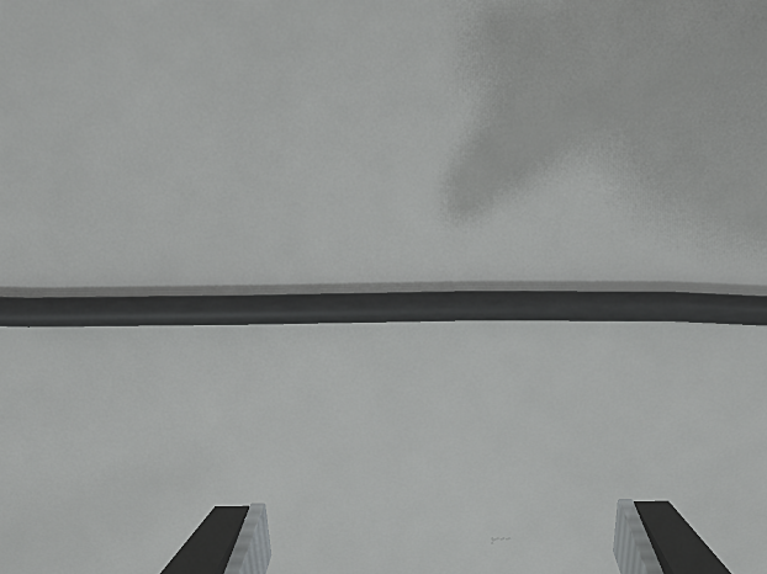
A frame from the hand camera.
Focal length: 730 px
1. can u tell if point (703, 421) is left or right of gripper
Right
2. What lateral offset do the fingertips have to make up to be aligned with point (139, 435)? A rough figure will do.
0.08 metres left
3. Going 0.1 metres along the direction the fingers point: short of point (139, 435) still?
No
